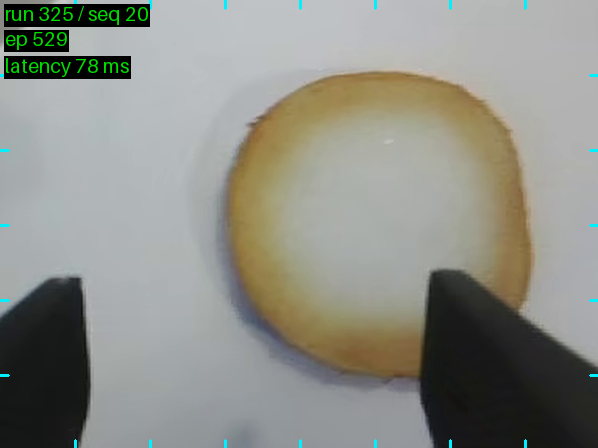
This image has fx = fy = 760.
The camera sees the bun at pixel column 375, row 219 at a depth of 23.4 centimetres.
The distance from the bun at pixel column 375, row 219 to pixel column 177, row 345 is 7.7 centimetres.
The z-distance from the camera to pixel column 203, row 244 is 24.8 centimetres.
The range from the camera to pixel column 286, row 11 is 24.3 centimetres.
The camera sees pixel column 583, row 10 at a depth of 24.9 centimetres.
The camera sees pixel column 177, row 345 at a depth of 25.1 centimetres.
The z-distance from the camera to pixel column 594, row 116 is 25.2 centimetres.
